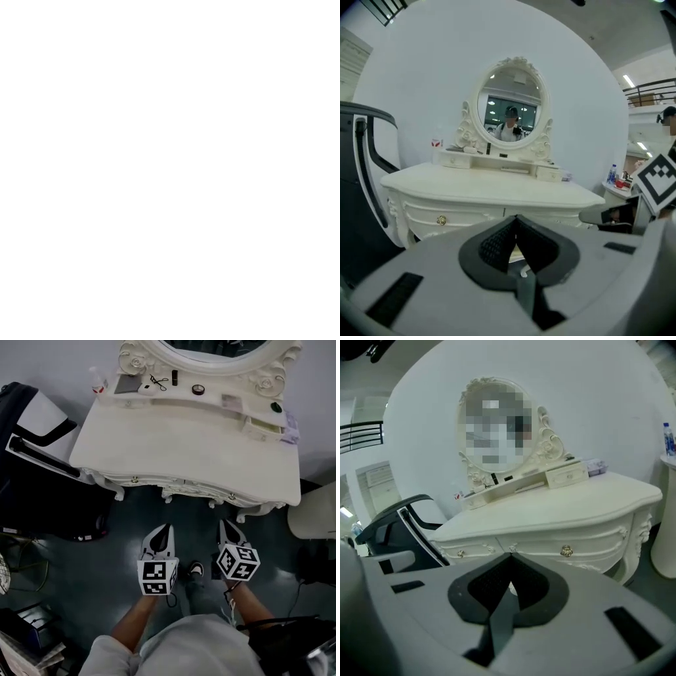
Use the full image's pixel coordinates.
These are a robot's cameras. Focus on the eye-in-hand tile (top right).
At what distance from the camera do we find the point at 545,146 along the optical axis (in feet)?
2.16

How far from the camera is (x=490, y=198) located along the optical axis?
28.9cm

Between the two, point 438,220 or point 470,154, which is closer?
point 438,220

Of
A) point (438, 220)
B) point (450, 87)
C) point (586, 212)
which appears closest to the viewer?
point (586, 212)

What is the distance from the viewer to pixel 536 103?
62.0 centimetres

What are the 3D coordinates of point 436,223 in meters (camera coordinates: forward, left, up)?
(0.266, 0.237, -0.180)

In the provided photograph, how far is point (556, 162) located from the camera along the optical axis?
71.4cm

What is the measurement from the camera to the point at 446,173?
1.361 ft

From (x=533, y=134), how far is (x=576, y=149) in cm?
41.2

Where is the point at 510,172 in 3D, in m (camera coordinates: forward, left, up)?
(0.609, -0.014, -0.026)

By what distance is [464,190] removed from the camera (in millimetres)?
306

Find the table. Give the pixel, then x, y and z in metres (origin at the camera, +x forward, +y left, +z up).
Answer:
[492, 187], at (0.367, 0.061, -0.073)

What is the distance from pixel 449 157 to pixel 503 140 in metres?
0.34

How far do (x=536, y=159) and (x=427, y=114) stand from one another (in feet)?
2.65

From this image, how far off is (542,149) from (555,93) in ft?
1.49

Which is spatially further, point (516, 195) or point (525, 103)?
point (525, 103)

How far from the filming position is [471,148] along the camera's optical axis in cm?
52.0

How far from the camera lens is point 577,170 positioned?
0.77m
